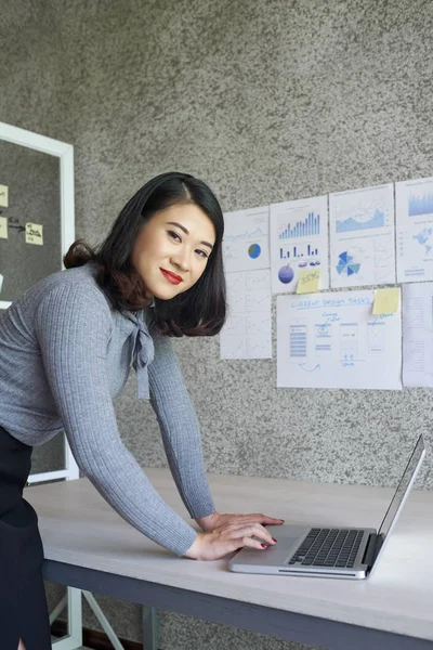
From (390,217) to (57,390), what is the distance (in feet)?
3.50

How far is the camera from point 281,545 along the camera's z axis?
3.58ft

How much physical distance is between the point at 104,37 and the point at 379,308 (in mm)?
1424

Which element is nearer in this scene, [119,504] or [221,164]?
[119,504]

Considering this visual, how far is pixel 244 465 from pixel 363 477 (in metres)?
0.37

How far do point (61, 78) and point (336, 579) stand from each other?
83.9 inches

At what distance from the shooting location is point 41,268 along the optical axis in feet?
7.62

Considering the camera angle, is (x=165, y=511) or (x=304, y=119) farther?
(x=304, y=119)

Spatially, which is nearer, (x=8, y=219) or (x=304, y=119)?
(x=304, y=119)

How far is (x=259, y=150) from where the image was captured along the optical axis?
1969 millimetres

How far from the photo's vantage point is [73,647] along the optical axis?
2.33 meters

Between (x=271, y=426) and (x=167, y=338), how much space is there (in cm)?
62

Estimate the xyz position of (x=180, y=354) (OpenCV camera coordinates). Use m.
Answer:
(-0.12, 0.10, 2.15)

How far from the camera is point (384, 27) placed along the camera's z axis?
1743 mm

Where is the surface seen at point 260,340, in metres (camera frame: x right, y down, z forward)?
(0.13, 0.05, 1.96)

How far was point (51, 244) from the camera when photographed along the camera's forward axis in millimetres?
2371

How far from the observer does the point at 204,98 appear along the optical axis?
6.88 feet

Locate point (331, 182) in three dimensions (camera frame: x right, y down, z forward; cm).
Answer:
(32, -39, 183)

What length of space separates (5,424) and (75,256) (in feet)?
1.15

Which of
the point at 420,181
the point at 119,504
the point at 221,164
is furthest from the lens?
the point at 221,164

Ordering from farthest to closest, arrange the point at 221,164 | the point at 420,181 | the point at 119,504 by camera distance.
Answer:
the point at 221,164 > the point at 420,181 > the point at 119,504

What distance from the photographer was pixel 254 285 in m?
1.97

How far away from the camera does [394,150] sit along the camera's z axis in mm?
1728
